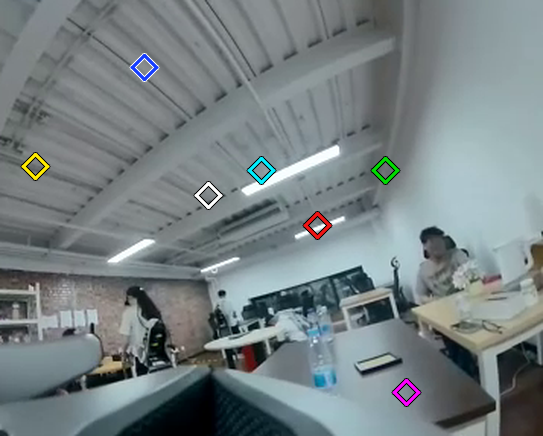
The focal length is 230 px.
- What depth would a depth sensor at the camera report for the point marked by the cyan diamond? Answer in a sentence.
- That's 3.7 meters.
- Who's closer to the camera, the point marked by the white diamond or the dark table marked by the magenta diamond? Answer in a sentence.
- Pretty sure it's the dark table marked by the magenta diamond.
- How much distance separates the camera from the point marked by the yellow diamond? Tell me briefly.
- Close to 1.8 meters.
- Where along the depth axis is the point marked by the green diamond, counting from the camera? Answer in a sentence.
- It's about 4.2 meters away.
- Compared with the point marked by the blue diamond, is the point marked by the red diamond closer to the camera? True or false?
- False.
